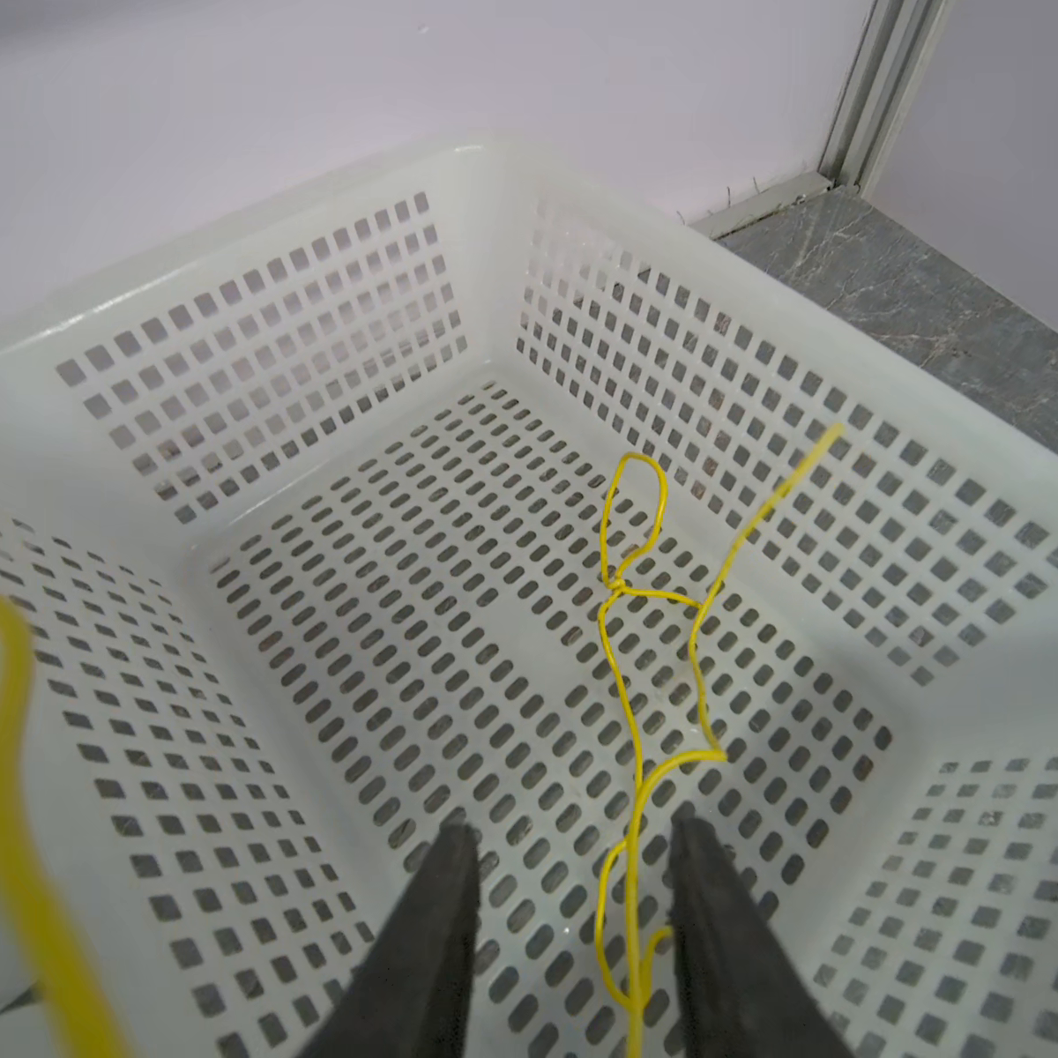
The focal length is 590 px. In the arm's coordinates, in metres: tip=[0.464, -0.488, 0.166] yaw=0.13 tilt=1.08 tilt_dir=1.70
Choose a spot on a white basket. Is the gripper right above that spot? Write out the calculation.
White basket: at (272, 465)
Spot straight below the gripper: (554, 923)
Gap right in the picture ≈ -0.137 m
Gap up in the picture ≈ 0.177 m
Picture right, in the arm's axes = (cos(yaw), sin(yaw)) = (cos(0.13), sin(0.13)) = (0.992, 0.130)
Picture up, in the arm's axes = (-sin(yaw), cos(yaw)) = (-0.130, 0.992)
Move = gap right · picture right + gap up · picture up = -0.137 · (0.992, 0.130) + 0.177 · (-0.130, 0.992) = (-0.159, 0.158) m
Goal = tip + move = (0.464, -0.488) + (-0.159, 0.158) = (0.305, -0.330) m
Distance to move = √((-0.159)² + 0.158²) = 0.224 m
Lined up (within 0.02 m)? 0.224 ≥ 0.02, so no
